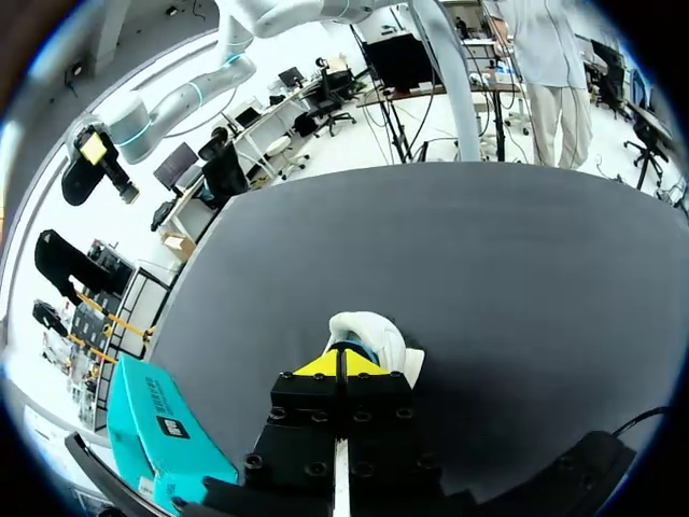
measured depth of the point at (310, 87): 10 ft
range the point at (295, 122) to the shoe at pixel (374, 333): 13 ft
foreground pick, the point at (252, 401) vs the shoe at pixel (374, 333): The shoe at pixel (374, 333)
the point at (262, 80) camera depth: 9 ft
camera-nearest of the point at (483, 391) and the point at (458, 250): The point at (483, 391)
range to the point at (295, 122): 10 ft
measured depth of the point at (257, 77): 9 ft
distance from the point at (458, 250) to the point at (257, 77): 14 ft
